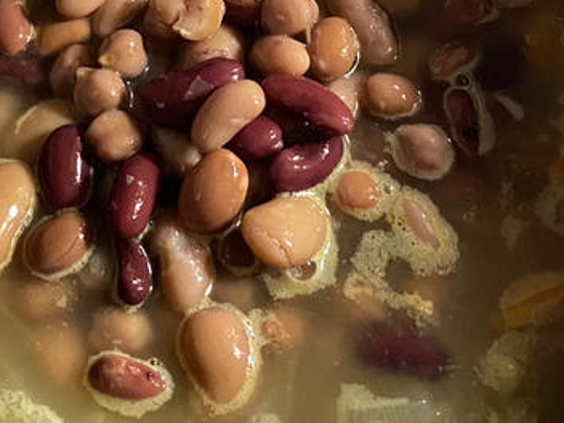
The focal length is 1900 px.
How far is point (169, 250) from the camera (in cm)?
35.9
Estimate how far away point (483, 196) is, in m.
0.38
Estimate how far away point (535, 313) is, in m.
0.37
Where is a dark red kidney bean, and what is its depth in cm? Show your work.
Pixel: (186, 92)
Edges: (143, 112), (241, 63)
Span in pixels = √((241 - 143)² + (112 - 63)²) = 110 px
Real span ≈ 2.1 cm
Depth = focal length · real span / span in pixels = 1900 · 2.1 / 110 = 36.3 cm
